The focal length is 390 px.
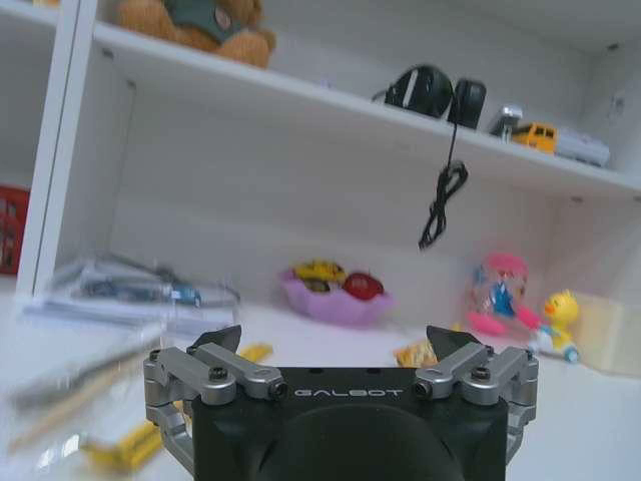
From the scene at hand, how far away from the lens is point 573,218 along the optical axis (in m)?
0.888

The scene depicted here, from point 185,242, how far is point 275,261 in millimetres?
177

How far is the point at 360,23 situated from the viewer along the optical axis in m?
0.780

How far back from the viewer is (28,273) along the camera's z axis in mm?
480

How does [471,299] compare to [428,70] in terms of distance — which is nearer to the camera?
[428,70]

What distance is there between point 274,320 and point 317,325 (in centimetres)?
7.2

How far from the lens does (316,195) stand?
0.795 m

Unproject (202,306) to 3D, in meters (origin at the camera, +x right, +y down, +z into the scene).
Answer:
(-0.156, 0.086, 0.537)

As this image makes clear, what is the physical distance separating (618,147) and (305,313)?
2.423 feet

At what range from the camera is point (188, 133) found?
728mm

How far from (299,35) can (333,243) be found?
0.410 m

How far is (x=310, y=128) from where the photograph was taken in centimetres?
72.3

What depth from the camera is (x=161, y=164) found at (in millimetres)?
724

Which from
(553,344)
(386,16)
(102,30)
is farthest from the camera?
(386,16)

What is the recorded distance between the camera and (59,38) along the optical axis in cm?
46.4

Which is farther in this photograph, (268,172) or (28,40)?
(268,172)

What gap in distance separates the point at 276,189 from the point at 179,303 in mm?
330

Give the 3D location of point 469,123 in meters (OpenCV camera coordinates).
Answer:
(0.245, -0.192, 0.628)

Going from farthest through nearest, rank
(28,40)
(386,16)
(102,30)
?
(386,16) → (28,40) → (102,30)

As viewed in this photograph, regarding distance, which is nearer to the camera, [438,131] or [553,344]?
[438,131]

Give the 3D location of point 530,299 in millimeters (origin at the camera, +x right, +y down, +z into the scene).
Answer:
(513, 135, 939)

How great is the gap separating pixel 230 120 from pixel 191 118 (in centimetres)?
7.1

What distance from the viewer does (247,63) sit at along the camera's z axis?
0.548 m
